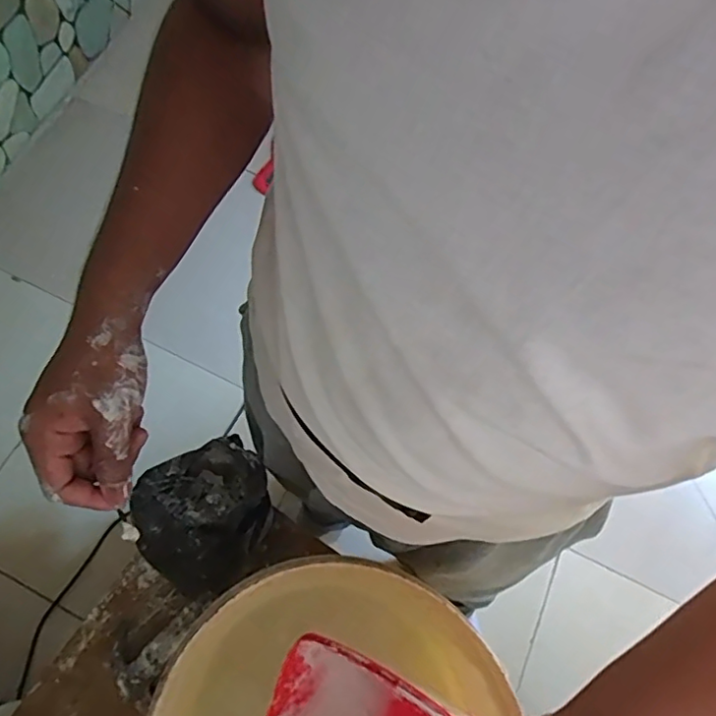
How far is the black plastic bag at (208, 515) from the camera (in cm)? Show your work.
Endpoints: (213, 438), (213, 593)
True span ≈ 20.8 cm
Apparent span = 593 - 438 = 155 px
Focal length ≈ 590 px
Distance from the camera = focal length × true span / apparent span = 590 × 20.8 / 155 = 79.2 cm
